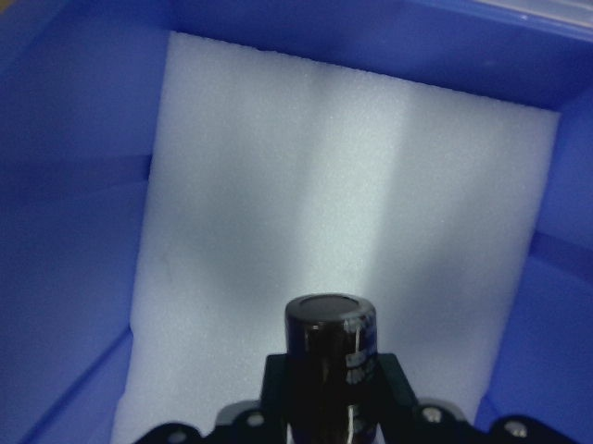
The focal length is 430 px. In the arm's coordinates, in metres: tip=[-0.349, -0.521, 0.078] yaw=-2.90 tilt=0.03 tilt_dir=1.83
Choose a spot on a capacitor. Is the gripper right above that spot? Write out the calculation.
Capacitor: at (332, 355)
Spot straight below the gripper: (331, 379)
Gap right in the image: about -0.001 m
Gap up in the image: about 0.022 m
Image right, in the arm's axes = (cos(yaw), sin(yaw)) = (cos(-2.90), sin(-2.90)) = (-0.971, -0.239)
Image up, in the arm's axes = (-sin(yaw), cos(yaw)) = (0.239, -0.971)
Move = gap right * image right + gap up * image up = -0.001 * (-0.971, -0.239) + 0.022 * (0.239, -0.971) = (0.006, -0.021) m
New position = tip + move = (-0.349, -0.521) + (0.006, -0.021) = (-0.343, -0.542) m
Length of the move = sqrt(0.006^2 + (-0.021)^2) = 0.022 m
Lined up (within 0.02 m)? 0.022 >= 0.02, so no
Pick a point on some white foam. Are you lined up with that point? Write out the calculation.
White foam: at (306, 167)
Spot straight below the gripper: (331, 379)
Gap right in the image: about -0.006 m
Gap up in the image: about 0.079 m
Image right, in the arm's axes = (cos(yaw), sin(yaw)) = (cos(-2.90), sin(-2.90)) = (-0.971, -0.239)
Image up, in the arm's axes = (-sin(yaw), cos(yaw)) = (0.239, -0.971)
Move = gap right * image right + gap up * image up = -0.006 * (-0.971, -0.239) + 0.079 * (0.239, -0.971) = (0.025, -0.075) m
New position = tip + move = (-0.349, -0.521) + (0.025, -0.075) = (-0.324, -0.596) m
Length of the move = sqrt(0.025^2 + (-0.075)^2) = 0.079 m
Lined up (within 0.02 m)? 0.079 >= 0.02, so no
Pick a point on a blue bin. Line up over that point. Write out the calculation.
Blue bin: at (74, 185)
Spot straight below the gripper: (331, 379)
Gap right in the image: about -0.090 m
Gap up in the image: about 0.075 m
Image right, in the arm's axes = (cos(yaw), sin(yaw)) = (cos(-2.90), sin(-2.90)) = (-0.971, -0.239)
Image up, in the arm's axes = (-sin(yaw), cos(yaw)) = (0.239, -0.971)
Move = gap right * image right + gap up * image up = -0.090 * (-0.971, -0.239) + 0.075 * (0.239, -0.971) = (0.105, -0.051) m
New position = tip + move = (-0.349, -0.521) + (0.105, -0.051) = (-0.244, -0.572) m
Length of the move = sqrt(0.105^2 + (-0.051)^2) = 0.117 m
Lined up to begin with (within 0.02 m)? 0.117 >= 0.02, so no
